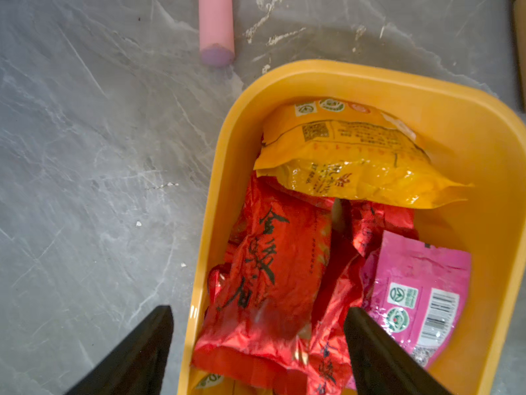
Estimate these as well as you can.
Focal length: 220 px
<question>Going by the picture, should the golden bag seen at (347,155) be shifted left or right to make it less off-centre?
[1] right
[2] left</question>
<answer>2</answer>
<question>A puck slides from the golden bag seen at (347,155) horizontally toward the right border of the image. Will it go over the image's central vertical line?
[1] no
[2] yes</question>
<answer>1</answer>
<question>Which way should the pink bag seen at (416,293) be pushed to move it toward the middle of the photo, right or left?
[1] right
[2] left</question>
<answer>2</answer>
